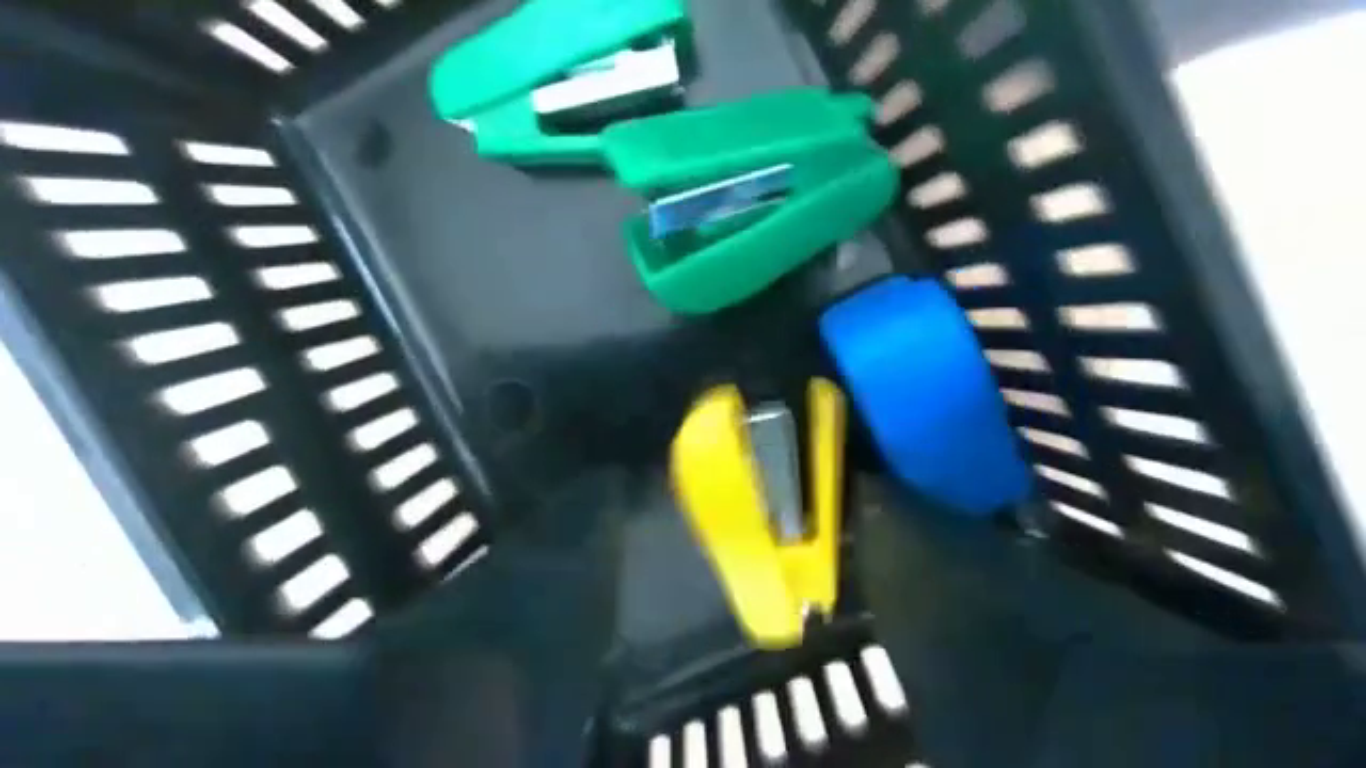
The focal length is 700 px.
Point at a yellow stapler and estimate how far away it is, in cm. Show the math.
Position in the image: (765, 534)
Opposite edges: (747, 635), (760, 405)
Size in pixels = √((760 - 747)² + (635 - 405)²) = 230 px
True size ≈ 3.9 cm
Distance from the camera = focal length × true size / size in pixels = 700 × 3.9 / 230 = 11.9 cm
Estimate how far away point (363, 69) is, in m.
0.118
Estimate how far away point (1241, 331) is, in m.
0.065
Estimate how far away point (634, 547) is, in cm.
12.6
